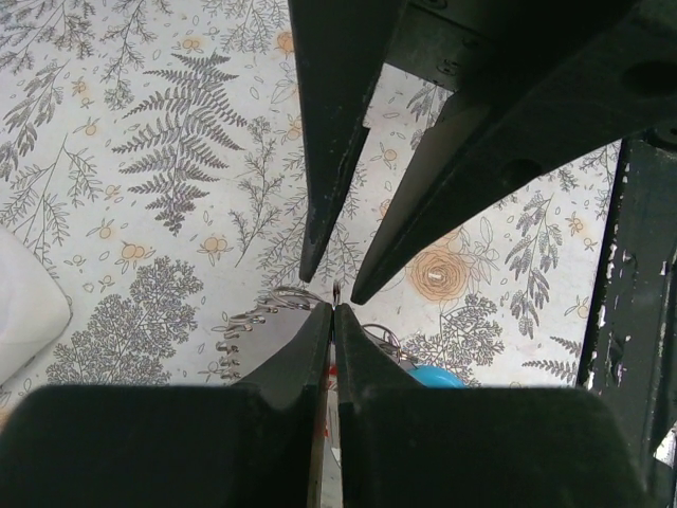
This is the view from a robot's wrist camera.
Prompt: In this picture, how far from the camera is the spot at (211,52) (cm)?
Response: The spot at (211,52) sits about 33.7 cm away.

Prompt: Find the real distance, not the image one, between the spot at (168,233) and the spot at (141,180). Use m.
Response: Just about 0.049 m.

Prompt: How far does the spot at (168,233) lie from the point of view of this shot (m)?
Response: Its depth is about 0.298 m.

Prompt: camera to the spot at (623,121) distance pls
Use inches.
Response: Roughly 2.6 in.

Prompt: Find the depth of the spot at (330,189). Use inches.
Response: The depth is 4.3 in.

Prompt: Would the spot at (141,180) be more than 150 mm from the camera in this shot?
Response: yes

